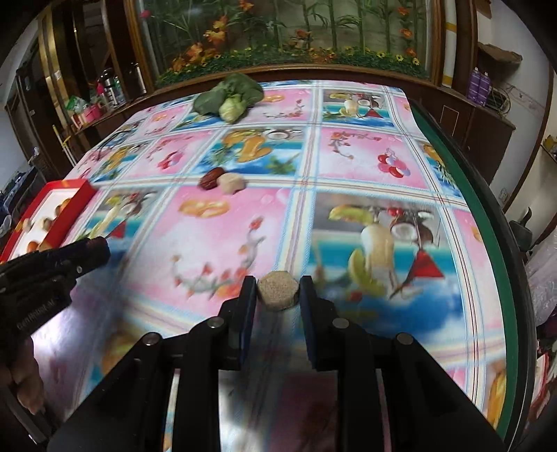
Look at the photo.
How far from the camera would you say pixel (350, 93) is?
0.330 m from the camera.
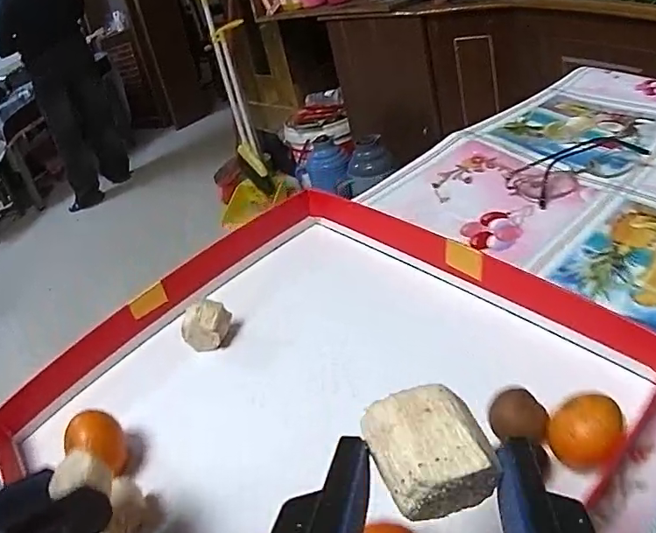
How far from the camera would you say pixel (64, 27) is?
2.412 m from the camera.
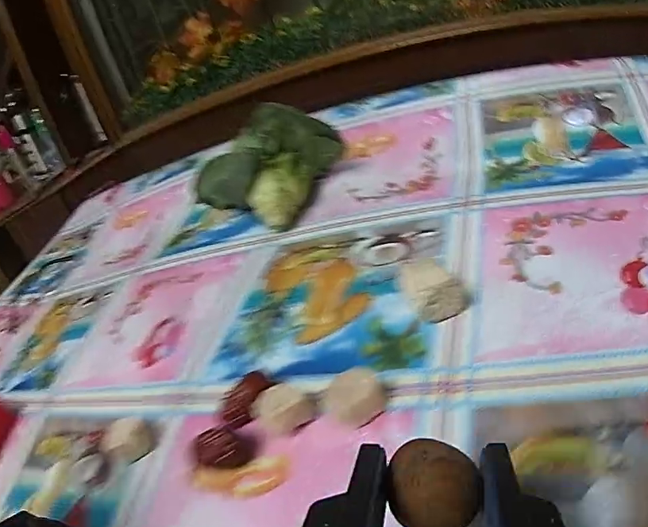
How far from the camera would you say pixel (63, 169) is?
1.526 m from the camera.
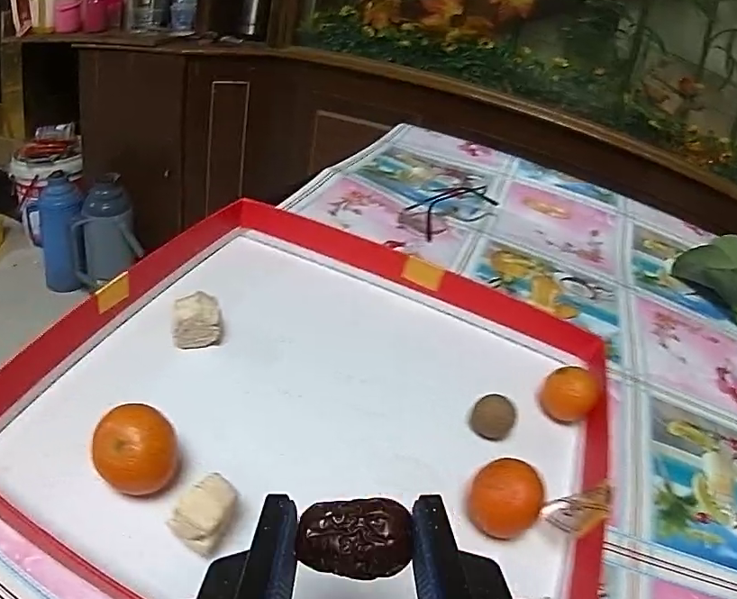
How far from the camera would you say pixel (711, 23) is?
1.047 m from the camera.
